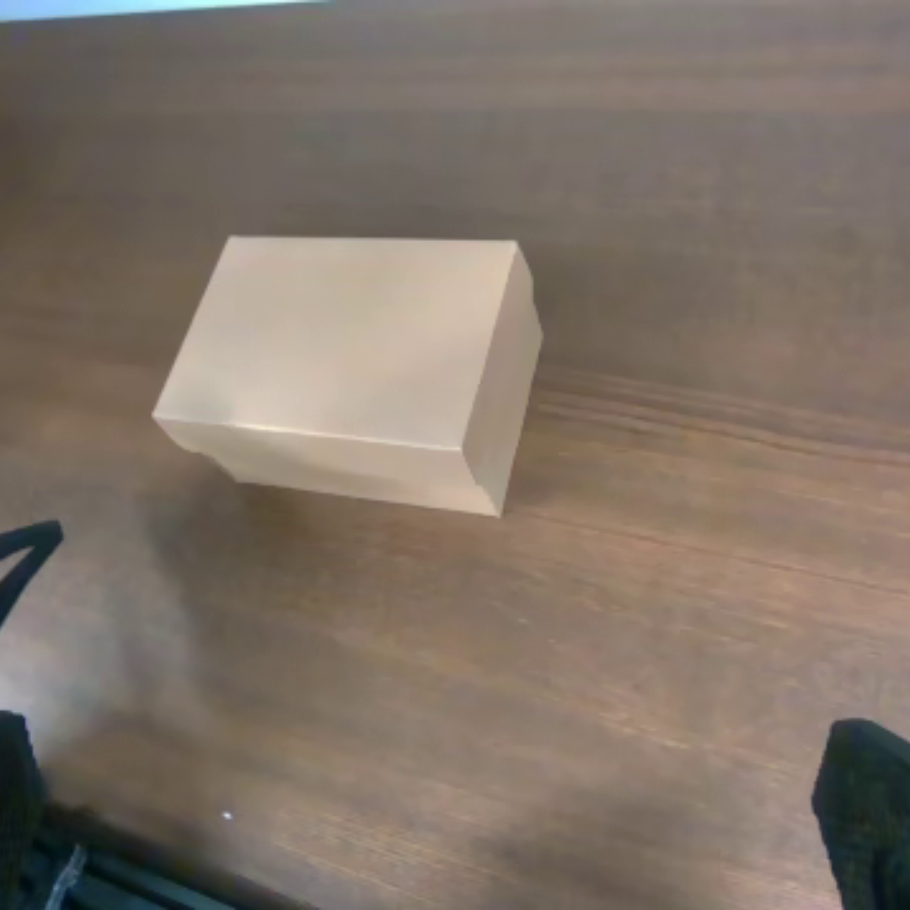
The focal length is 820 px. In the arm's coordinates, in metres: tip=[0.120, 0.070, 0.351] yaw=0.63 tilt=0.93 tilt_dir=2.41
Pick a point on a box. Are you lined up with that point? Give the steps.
Box: pixel (342, 350)
Spot straight below the gripper: (629, 842)
Gap right in the picture ≈ -0.127 m
Gap up in the picture ≈ 0.250 m
Picture right, in the arm's axes = (cos(yaw), sin(yaw)) = (cos(0.63), sin(0.63)) = (0.808, 0.589)
Picture up, in the arm's axes = (-sin(yaw), cos(yaw)) = (-0.589, 0.808)
Move = gap right × picture right + gap up × picture up = -0.127 × (0.808, 0.589) + 0.250 × (-0.589, 0.808) = (-0.250, 0.127) m
Target = tip + move = (0.120, 0.070) + (-0.250, 0.127) = (-0.130, 0.197) m
Distance to move = √((-0.250)² + 0.127²) = 0.280 m
Lined up (within 0.02 m)? 0.280 ≥ 0.02, so no
